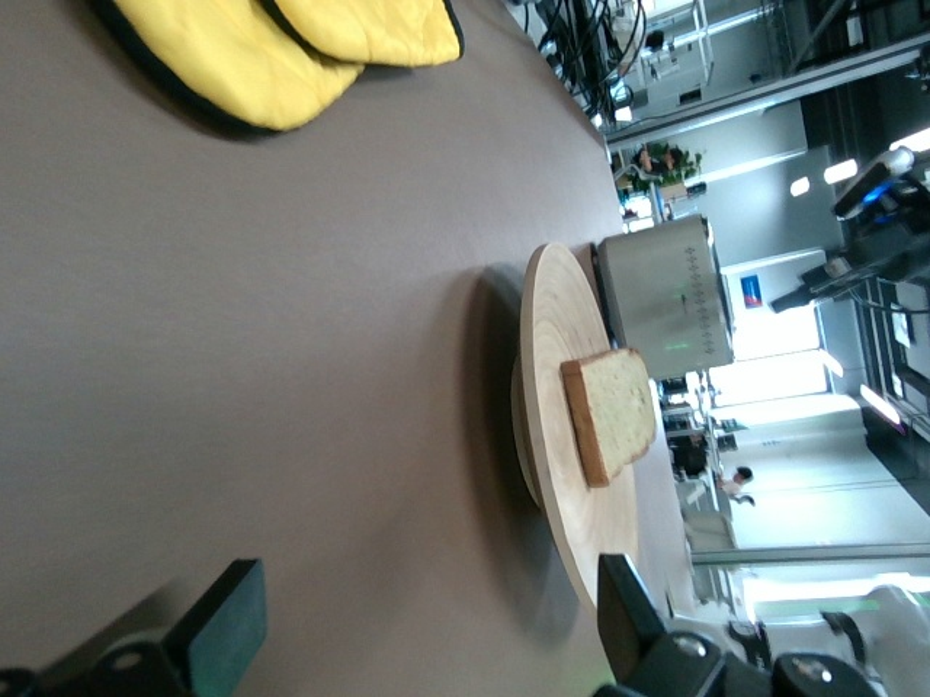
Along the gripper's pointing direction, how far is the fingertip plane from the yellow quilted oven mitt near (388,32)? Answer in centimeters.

11.4 cm

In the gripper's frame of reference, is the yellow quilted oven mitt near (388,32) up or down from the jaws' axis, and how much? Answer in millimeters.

up: 203 mm

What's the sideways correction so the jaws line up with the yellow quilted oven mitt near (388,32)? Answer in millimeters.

left: 27 mm

